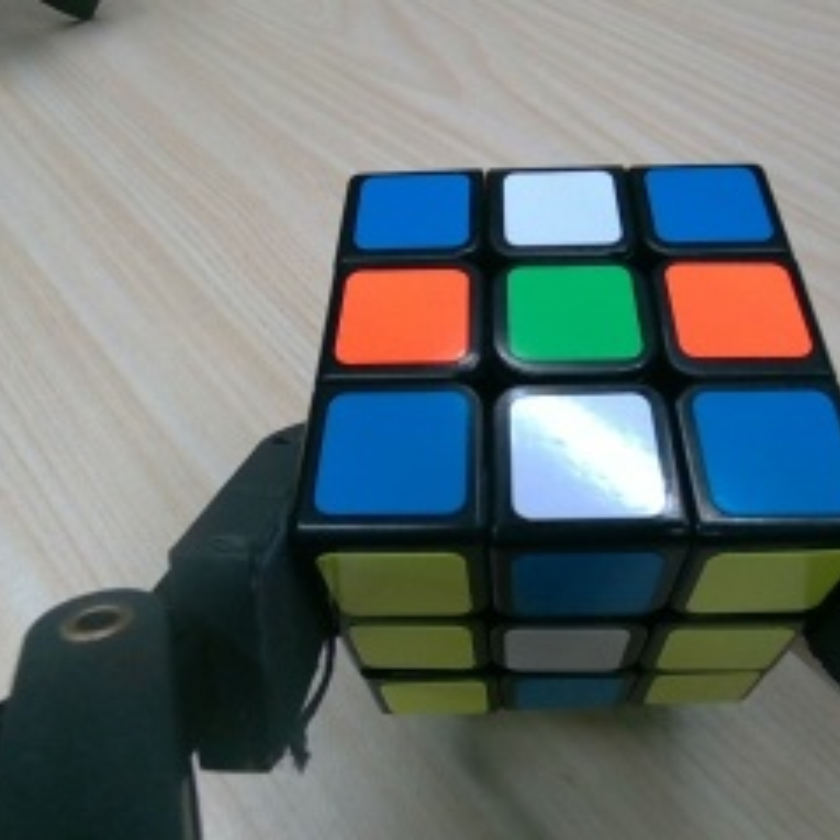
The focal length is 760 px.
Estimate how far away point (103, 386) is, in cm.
17.5
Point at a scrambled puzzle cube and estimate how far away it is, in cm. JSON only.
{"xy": [586, 512], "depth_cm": 6.8}
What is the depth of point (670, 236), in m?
0.084
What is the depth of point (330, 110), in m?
0.238
